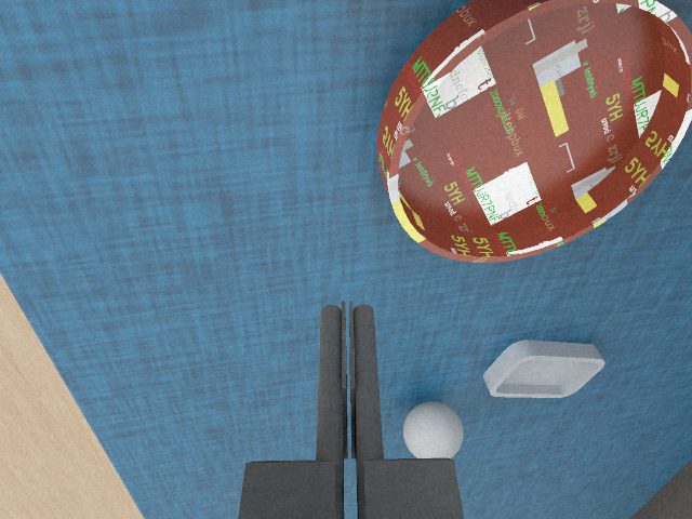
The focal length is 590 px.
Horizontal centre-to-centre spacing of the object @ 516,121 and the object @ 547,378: 0.223 metres
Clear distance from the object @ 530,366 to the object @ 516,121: 0.117 metres
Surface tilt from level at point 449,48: 90°
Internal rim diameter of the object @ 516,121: 0.126 metres
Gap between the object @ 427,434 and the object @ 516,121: 0.157 metres
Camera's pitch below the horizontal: 42°
